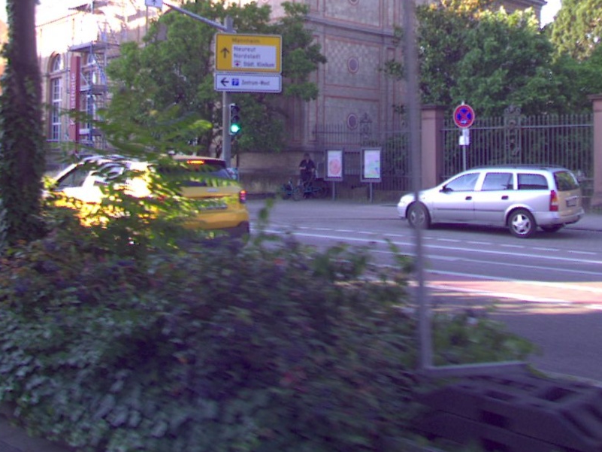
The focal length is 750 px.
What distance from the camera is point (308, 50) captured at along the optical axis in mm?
27087

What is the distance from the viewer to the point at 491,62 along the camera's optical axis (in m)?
23.1

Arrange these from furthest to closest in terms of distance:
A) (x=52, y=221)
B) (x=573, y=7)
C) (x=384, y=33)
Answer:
(x=573, y=7)
(x=384, y=33)
(x=52, y=221)

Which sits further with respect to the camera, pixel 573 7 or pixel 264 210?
pixel 573 7

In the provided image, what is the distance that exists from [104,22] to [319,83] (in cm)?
1477

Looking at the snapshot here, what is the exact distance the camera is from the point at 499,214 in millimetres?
15980

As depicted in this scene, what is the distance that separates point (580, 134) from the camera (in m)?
23.3

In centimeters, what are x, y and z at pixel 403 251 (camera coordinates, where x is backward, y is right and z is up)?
(-1360, 186, -43)

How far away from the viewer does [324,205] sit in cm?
2489

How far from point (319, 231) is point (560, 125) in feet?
32.6

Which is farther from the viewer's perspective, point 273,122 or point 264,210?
point 273,122

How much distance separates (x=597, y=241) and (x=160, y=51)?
1839 centimetres

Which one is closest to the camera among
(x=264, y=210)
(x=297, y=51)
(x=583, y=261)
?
(x=264, y=210)

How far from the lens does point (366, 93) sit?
2942 cm

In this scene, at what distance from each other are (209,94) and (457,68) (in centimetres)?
858

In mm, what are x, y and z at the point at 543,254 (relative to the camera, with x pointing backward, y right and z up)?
(-13275, 4328, -492)

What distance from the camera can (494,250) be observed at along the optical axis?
45.5ft

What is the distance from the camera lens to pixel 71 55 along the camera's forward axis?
120 ft

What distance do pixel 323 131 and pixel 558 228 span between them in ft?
44.4

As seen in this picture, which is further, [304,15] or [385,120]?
[385,120]

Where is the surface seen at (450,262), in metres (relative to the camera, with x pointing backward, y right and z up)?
(-11.62, 2.32, -0.54)

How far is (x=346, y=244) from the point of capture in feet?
47.9

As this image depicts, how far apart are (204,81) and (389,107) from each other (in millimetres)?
7973
